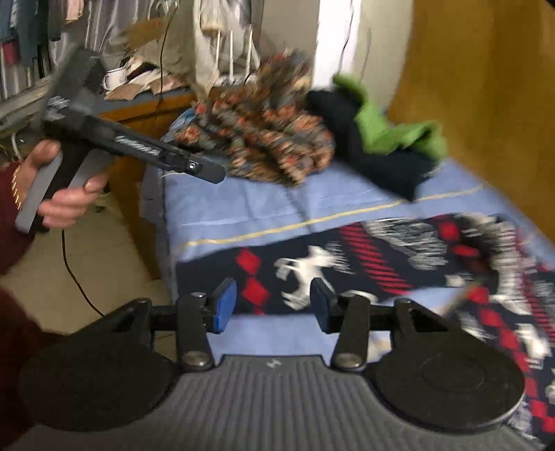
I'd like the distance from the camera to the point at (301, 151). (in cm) 29.3 cm.
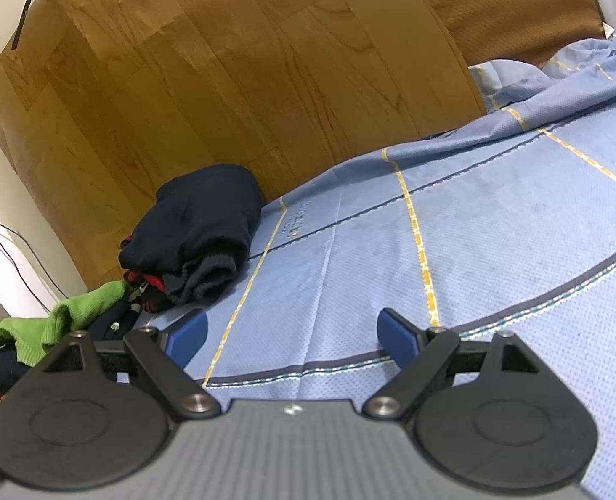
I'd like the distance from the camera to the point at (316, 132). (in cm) 39.7 cm.
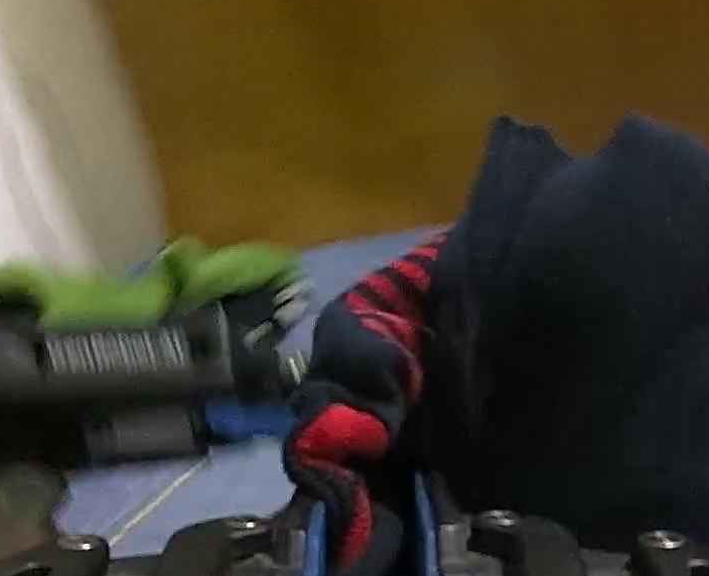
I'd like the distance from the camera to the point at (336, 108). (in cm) 66.4 cm.
